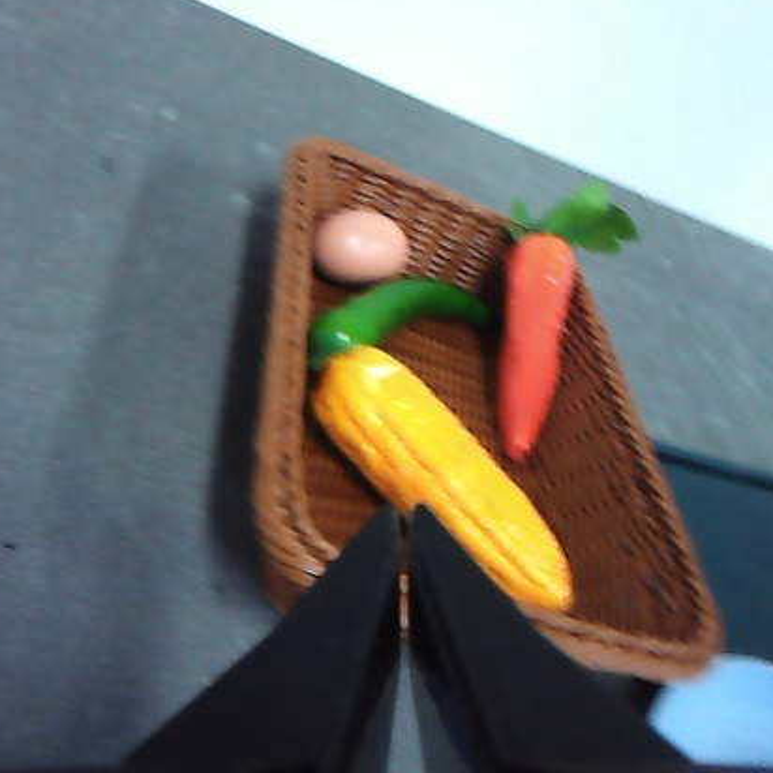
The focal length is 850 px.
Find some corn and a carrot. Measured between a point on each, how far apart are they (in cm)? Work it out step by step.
Corn: at (396, 430), depth ≈ 35.1 cm
Carrot: at (543, 265), depth ≈ 48.6 cm
Gap across the image ≈ 11.3 cm
Depth gap = 48.6 - 35.1 = 13.5 cm
Straight-line distance = √(gap across the image² + depth gap²) = √(11.3² + 13.5²) = 17.6 cm
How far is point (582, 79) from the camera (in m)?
0.81
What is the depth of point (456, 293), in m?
0.49
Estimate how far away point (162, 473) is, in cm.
34.6
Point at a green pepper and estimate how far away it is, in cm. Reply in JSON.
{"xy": [366, 318], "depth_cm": 41.9}
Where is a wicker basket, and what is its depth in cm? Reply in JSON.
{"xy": [642, 618], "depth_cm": 35.3}
